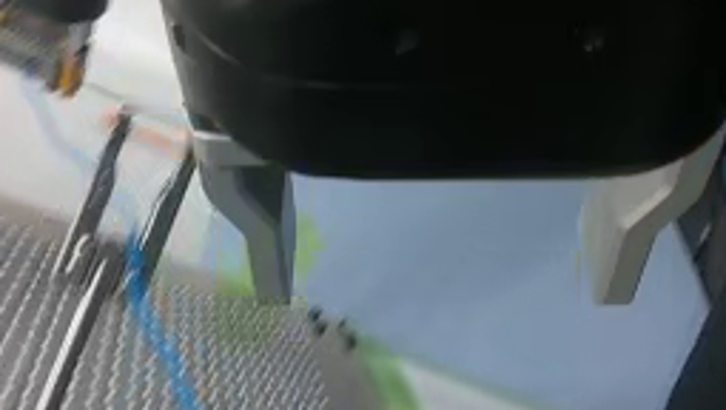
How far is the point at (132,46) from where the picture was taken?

About 125.3 centimetres.

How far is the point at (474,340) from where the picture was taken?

About 96.3 centimetres.

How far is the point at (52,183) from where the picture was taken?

About 109.0 centimetres.

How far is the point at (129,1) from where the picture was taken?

About 127.3 centimetres.

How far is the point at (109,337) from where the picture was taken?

About 53.2 centimetres.

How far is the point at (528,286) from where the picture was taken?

About 105.6 centimetres.

